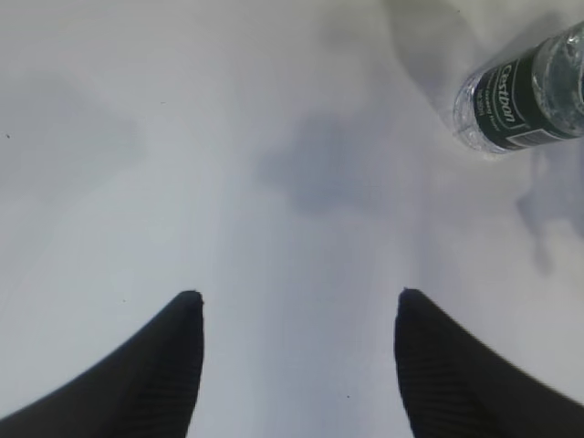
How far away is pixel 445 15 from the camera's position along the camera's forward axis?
31.4 cm

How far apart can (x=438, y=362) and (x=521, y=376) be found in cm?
1.6

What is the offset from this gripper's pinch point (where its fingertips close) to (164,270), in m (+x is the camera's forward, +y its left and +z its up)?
(0.148, 0.078, -0.008)

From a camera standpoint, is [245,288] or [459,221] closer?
[245,288]

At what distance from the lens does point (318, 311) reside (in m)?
0.29

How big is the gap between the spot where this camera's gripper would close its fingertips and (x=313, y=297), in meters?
0.17

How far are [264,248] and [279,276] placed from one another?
20 mm

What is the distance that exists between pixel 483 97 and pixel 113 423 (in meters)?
0.28

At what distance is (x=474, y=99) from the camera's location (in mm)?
290

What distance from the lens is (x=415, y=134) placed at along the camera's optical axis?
0.31m

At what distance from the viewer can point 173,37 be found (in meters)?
0.27

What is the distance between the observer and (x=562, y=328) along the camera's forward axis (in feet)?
1.07

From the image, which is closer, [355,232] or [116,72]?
[116,72]

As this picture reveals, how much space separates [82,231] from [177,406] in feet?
0.63

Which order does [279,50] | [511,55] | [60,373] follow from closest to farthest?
1. [60,373]
2. [279,50]
3. [511,55]

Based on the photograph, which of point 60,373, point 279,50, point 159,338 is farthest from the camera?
point 279,50

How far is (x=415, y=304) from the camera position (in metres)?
0.11

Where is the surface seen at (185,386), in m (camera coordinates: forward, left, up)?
(0.103, 0.024, -0.041)

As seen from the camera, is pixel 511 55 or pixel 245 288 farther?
pixel 511 55

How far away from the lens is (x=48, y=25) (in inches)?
10.23

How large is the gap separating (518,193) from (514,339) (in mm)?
103

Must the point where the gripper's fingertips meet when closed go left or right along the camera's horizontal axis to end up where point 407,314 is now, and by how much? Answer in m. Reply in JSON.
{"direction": "right", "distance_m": 0.025}

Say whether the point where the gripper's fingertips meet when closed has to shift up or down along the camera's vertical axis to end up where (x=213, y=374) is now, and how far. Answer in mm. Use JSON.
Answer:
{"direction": "down", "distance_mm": 71}

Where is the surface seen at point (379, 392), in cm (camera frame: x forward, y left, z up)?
(29.5, -5.7, -12.3)

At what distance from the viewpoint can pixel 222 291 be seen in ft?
0.90

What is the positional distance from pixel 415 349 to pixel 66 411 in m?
0.07

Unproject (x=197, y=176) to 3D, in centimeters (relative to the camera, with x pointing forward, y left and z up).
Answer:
(27.4, 5.8, 1.7)
